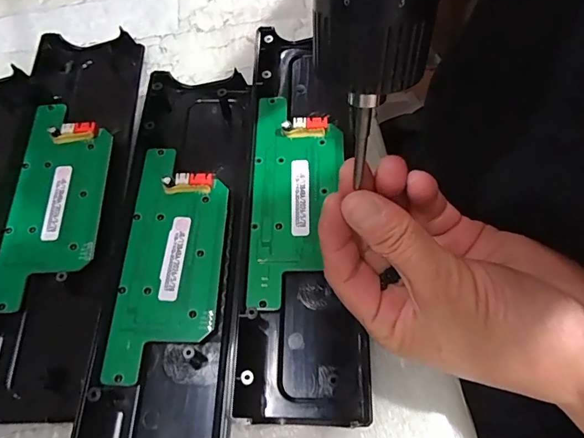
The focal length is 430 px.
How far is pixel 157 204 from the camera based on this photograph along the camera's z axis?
25.3 centimetres

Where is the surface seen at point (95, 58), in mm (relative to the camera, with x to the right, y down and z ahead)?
(-142, -116, 310)

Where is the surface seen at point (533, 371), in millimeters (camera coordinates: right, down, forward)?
(86, 54, 152)

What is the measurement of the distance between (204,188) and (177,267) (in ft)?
0.164

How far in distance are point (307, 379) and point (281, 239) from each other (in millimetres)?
75

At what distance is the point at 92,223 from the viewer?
0.817ft

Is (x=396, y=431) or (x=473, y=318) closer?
(x=473, y=318)

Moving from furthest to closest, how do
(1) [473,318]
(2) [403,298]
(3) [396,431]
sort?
(3) [396,431] > (2) [403,298] > (1) [473,318]

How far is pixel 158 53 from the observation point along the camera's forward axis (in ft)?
1.040

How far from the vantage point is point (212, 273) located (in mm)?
235

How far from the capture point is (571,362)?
14.9 centimetres

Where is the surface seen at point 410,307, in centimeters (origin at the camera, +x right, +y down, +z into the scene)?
(5.0, 3.7, 17.9)

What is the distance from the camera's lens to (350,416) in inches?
8.13

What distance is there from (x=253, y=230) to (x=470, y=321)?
129mm

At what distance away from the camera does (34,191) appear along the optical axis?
10.19 inches

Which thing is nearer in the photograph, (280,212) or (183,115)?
(280,212)

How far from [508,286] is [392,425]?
9.8cm

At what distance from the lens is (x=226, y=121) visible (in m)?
0.286

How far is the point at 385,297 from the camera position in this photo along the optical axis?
18.5 centimetres

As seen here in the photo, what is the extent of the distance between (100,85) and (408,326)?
0.856ft

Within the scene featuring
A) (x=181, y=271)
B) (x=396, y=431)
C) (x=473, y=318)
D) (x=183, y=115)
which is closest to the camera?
(x=473, y=318)

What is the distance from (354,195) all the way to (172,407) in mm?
144

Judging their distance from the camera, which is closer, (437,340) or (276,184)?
(437,340)
